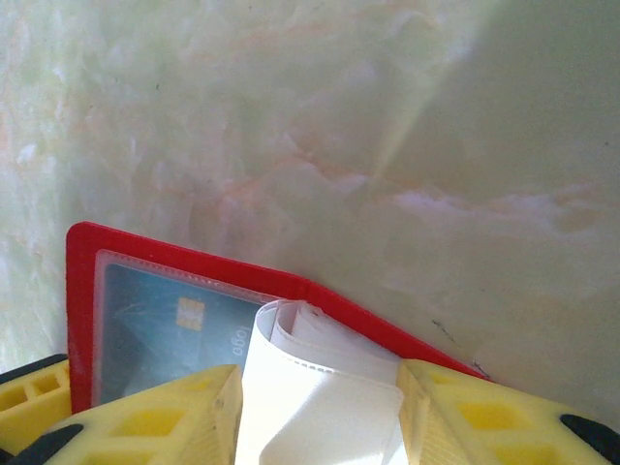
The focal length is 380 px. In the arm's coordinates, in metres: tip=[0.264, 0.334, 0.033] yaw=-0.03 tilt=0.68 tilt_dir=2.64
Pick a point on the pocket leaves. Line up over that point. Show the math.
Pocket leaves: at (320, 388)
Spot straight below the gripper: (319, 380)
Offset right in the image ≈ 0.002 m
Offset up in the image ≈ 0.000 m
Image right, in the arm's axes = (cos(yaw), sin(yaw)) = (cos(-0.03), sin(-0.03)) = (1.000, -0.030)
Image up, in the arm's axes = (-sin(yaw), cos(yaw)) = (0.030, 1.000)
Move = offset right × image right + offset up × image up = 0.002 × (1.000, -0.030) + 0.000 × (0.030, 1.000) = (0.002, 0.000) m
New position = tip + move = (0.264, 0.334) + (0.002, 0.000) = (0.266, 0.334) m
Length of the move = √(0.002² + 0.000²) = 0.002 m
Lined up to begin with (within 0.02 m)? 0.002 < 0.02, so yes
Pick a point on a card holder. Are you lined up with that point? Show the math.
Card holder: at (82, 292)
Spot straight below the gripper: (319, 380)
Offset right in the image ≈ -0.086 m
Offset up in the image ≈ 0.013 m
Image right, in the arm's axes = (cos(yaw), sin(yaw)) = (cos(-0.03), sin(-0.03)) = (1.000, -0.030)
Image up, in the arm's axes = (-sin(yaw), cos(yaw)) = (0.030, 1.000)
Move = offset right × image right + offset up × image up = -0.086 × (1.000, -0.030) + 0.013 × (0.030, 1.000) = (-0.086, 0.016) m
New position = tip + move = (0.264, 0.334) + (-0.086, 0.016) = (0.178, 0.350) m
Length of the move = √((-0.086)² + 0.016²) = 0.087 m
Lined up (within 0.02 m)? 0.087 ≥ 0.02, so no
